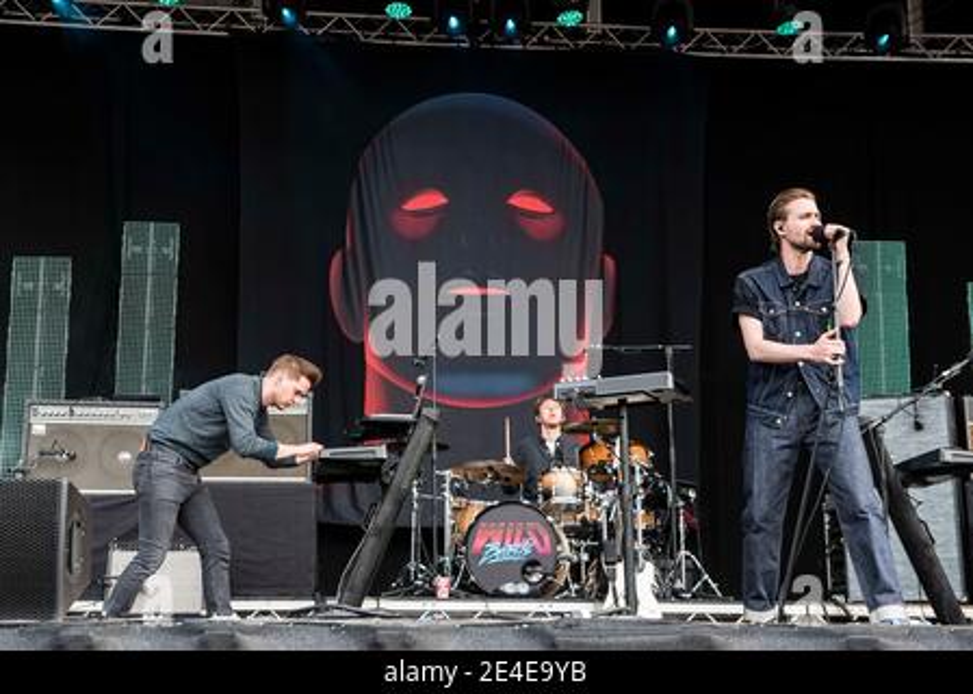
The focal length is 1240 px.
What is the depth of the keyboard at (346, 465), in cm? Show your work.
Endpoints: (314, 465), (387, 461)
Physical size ≈ 35.3 cm
Apparent size = √((387 - 314)² + (465 - 461)²) = 73 px
Depth = focal length · physical size / apparent size = 1240 · 35.3 / 73 = 599.6 cm
